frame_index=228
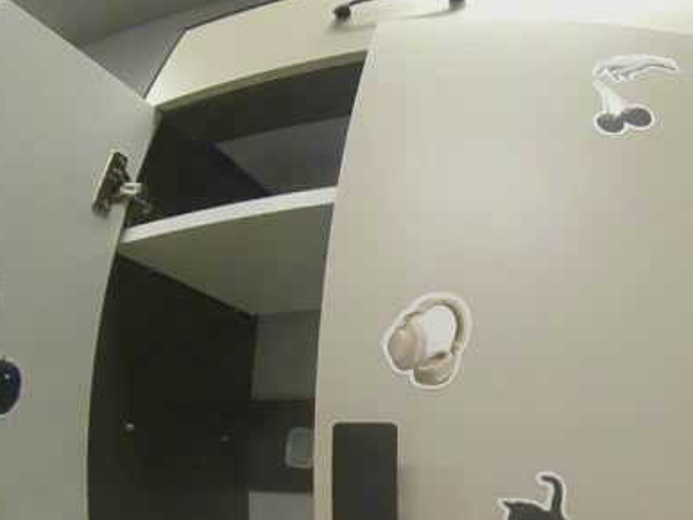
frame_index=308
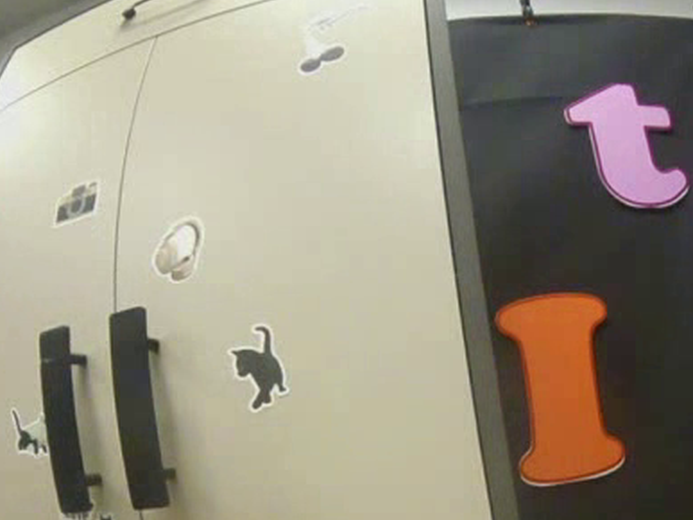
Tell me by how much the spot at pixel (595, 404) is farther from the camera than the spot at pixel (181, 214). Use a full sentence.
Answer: Seen from the camera, the spot at pixel (595, 404) lies further off than the spot at pixel (181, 214) by about 32.4 cm.
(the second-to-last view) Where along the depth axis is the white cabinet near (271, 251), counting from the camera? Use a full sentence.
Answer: The camera is separated from the white cabinet near (271, 251) by 48.8 cm.
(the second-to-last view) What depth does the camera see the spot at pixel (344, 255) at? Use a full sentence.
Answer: The spot at pixel (344, 255) lies at roughly 34.0 cm from the camera.
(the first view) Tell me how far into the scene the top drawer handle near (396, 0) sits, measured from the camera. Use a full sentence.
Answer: The z-distance from the camera to the top drawer handle near (396, 0) is 47.4 cm.
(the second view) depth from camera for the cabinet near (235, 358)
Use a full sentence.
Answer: The distance between the lens and the cabinet near (235, 358) is 38.1 cm.
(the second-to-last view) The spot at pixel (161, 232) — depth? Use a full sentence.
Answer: By my estimate, the spot at pixel (161, 232) is 45.8 cm from the camera.
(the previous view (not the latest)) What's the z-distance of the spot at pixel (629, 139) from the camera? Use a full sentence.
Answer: By my estimate, the spot at pixel (629, 139) is 31.9 cm from the camera.
